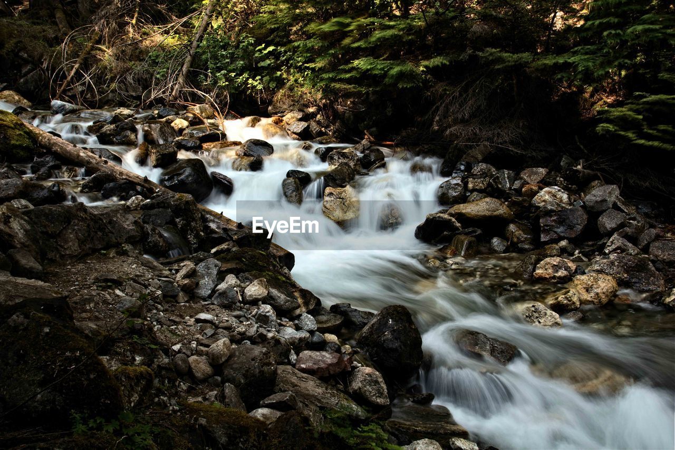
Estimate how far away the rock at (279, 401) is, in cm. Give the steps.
Endpoints: (259, 405), (297, 401)
Actual size ≈ 23.7 cm
Size in pixels = √((297 − 259)² + (405 − 401)²) = 38 px
Focal length ≈ 400 px
Distance = focal length × actual size ÷ size in pixels = 400 × 23.7 ÷ 38 = 249.5 cm
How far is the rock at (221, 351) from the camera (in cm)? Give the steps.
Endpoints: (219, 339), (219, 365)
Actual size ≈ 17.6 cm
Size in pixels = 365 − 339 = 26 px
Distance = focal length × actual size ÷ size in pixels = 400 × 17.6 ÷ 26 = 270.8 cm
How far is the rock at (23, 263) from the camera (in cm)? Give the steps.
Endpoints: (11, 269), (43, 269)
Actual size ≈ 25.2 cm
Size in pixels = 43 − 11 = 32 px
Distance = focal length × actual size ÷ size in pixels = 400 × 25.2 ÷ 32 = 315.0 cm
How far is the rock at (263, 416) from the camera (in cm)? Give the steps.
Endpoints: (248, 414), (282, 413)
Actual size ≈ 20.0 cm
Size in pixels = √((282 − 248)² + (414 − 413)²) = 34 px
Distance = focal length × actual size ÷ size in pixels = 400 × 20.0 ÷ 34 = 235.3 cm
